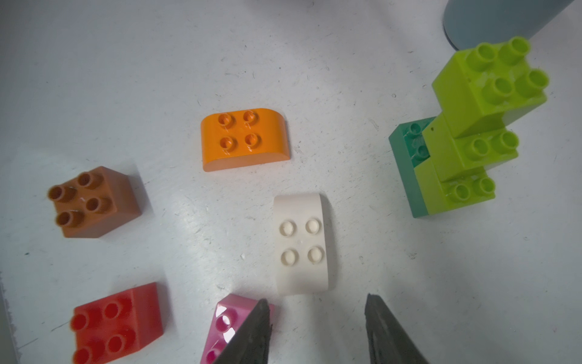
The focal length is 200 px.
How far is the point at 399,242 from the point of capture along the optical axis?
146mm

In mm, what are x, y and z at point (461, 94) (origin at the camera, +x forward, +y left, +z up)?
(92, -73, 39)

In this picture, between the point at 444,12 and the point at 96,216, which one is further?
the point at 444,12

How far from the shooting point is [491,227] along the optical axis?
0.15 metres

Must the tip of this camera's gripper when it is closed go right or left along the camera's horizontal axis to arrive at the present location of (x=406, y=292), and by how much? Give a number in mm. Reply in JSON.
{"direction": "right", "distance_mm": 68}

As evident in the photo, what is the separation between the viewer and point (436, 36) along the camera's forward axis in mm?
187

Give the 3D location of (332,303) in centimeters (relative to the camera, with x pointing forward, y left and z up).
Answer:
(13.5, -2.2, -7.2)

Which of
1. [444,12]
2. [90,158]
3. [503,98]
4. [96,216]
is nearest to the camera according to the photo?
[503,98]

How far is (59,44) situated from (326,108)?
0.727 ft

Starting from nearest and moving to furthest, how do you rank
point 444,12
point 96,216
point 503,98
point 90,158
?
1. point 503,98
2. point 96,216
3. point 90,158
4. point 444,12

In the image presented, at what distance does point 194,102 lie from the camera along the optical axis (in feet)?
0.53

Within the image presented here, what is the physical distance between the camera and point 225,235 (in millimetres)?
141

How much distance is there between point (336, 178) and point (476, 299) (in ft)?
0.41

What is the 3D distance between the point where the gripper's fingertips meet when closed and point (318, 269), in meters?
0.03

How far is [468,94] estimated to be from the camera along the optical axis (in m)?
0.09

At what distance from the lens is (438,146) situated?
113 millimetres

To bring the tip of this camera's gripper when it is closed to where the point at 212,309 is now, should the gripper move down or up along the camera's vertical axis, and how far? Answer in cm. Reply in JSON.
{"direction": "down", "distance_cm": 2.2}

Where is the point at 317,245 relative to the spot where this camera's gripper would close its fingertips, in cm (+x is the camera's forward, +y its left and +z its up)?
(3.1, -0.6, 1.7)

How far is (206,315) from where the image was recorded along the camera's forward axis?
5.11 inches

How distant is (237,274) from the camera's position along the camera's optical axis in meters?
0.14

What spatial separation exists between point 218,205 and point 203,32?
0.466 feet

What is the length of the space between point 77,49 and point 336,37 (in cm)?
21.4

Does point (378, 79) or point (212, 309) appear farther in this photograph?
point (378, 79)

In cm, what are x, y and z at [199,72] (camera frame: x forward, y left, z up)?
(16.7, 8.2, 8.7)

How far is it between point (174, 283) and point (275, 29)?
203mm

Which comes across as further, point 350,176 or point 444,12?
point 444,12

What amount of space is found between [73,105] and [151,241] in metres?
0.12
